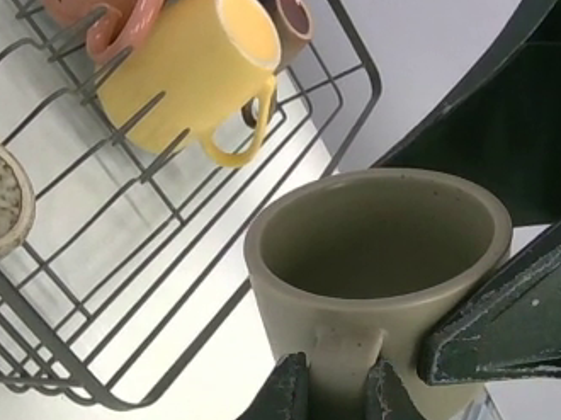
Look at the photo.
distance camera point 82,72
A rough figure will do. Write numbers in words.
Answer:
forty-eight centimetres
Where along the depth axis is point 558,92, counting from the camera? A rough figure will do. Write numbers in words.
Answer:
twenty centimetres
Has point 539,29 got more than 8.9 centimetres of space between it and the camera? Write 1 for yes and 0 for no.
Answer:
1
Along the viewing direction, how far away is point 437,305? A rough figure will do. Write numbers in words.
Answer:
fourteen centimetres
Checking: how far is point 493,141 from my camera right now? A rough figure will do. Write numbers in words.
Answer:
twenty centimetres
Please give distance of point 437,305 from point 213,179. A rough figure will do. Write numbers in words.
Answer:
forty-two centimetres
